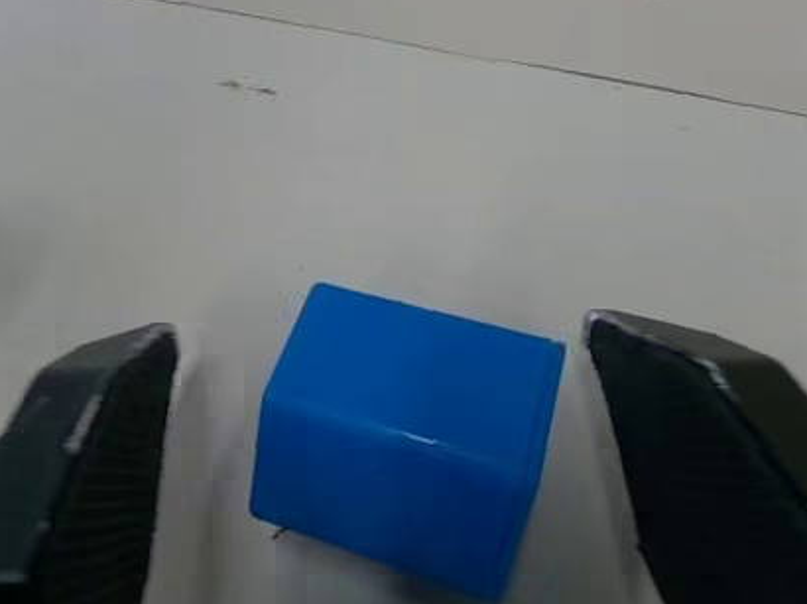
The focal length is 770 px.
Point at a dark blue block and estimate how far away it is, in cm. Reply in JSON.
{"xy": [410, 437], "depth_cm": 8.0}
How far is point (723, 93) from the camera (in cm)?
14.3
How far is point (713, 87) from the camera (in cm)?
14.4
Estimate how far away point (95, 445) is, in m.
0.07
